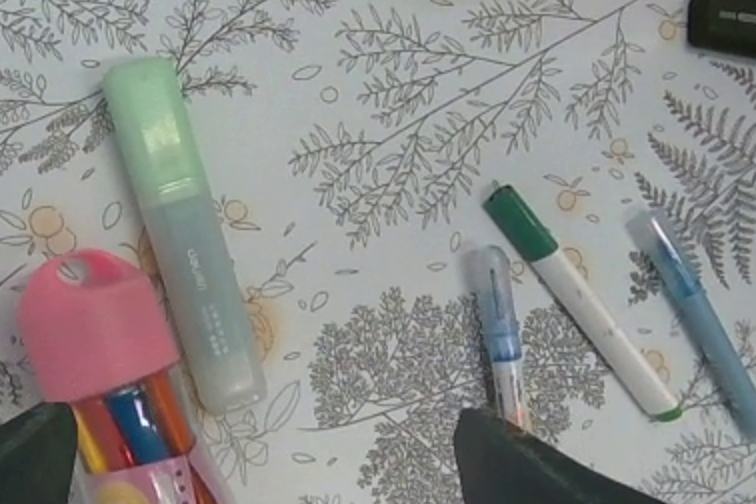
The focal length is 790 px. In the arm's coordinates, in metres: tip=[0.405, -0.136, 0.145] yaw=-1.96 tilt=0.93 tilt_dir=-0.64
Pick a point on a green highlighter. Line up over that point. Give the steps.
Green highlighter: at (147, 101)
Going straight down, the gripper lands at: (175, 392)
Gap right in the image ≈ -0.007 m
Gap up in the image ≈ 0.090 m
Image right, in the arm's axes = (cos(yaw), sin(yaw)) = (cos(-1.96), sin(-1.96)) = (-0.379, -0.925)
Image up, in the arm's axes = (-sin(yaw), cos(yaw)) = (0.925, -0.379)
Move = gap right * image right + gap up * image up = -0.007 * (-0.379, -0.925) + 0.090 * (0.925, -0.379) = (0.086, -0.028) m
Target = tip + move = (0.405, -0.136) + (0.086, -0.028) = (0.491, -0.164) m
Distance to move = sqrt(0.086^2 + (-0.028)^2) = 0.090 m
Lined up to begin with (within 0.02 m)? 0.090 >= 0.02, so no
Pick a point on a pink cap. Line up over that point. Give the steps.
Pink cap: at (93, 321)
Going straight down, the gripper lands at: (175, 392)
Gap right in the image ≈ -0.024 m
Gap up in the image ≈ 0.021 m
Image right, in the arm's axes = (cos(yaw), sin(yaw)) = (cos(-1.96), sin(-1.96)) = (-0.379, -0.925)
Image up, in the arm's axes = (-sin(yaw), cos(yaw)) = (0.925, -0.379)
Move = gap right * image right + gap up * image up = -0.024 * (-0.379, -0.925) + 0.021 * (0.925, -0.379) = (0.029, 0.014) m
Target = tip + move = (0.405, -0.136) + (0.029, 0.014) = (0.434, -0.122) m
Distance to move = sqrt(0.029^2 + 0.014^2) = 0.032 m
Lined up to begin with (within 0.02 m)? 0.032 >= 0.02, so no
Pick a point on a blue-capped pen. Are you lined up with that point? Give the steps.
Blue-capped pen: at (653, 233)
Going straight down, the gripper lands at: (175, 392)
Gap right in the image ≈ 0.202 m
Gap up in the image ≈ 0.059 m
Image right, in the arm's axes = (cos(yaw), sin(yaw)) = (cos(-1.96), sin(-1.96)) = (-0.379, -0.925)
Image up, in the arm's axes = (-sin(yaw), cos(yaw)) = (0.925, -0.379)
Move = gap right * image right + gap up * image up = 0.202 * (-0.379, -0.925) + 0.059 * (0.925, -0.379) = (-0.022, -0.209) m
Target = tip + move = (0.405, -0.136) + (-0.022, -0.209) = (0.383, -0.345) m
Distance to move = sqrt((-0.022)^2 + (-0.209)^2) = 0.210 m
Lined up (within 0.02 m)? 0.210 >= 0.02, so no
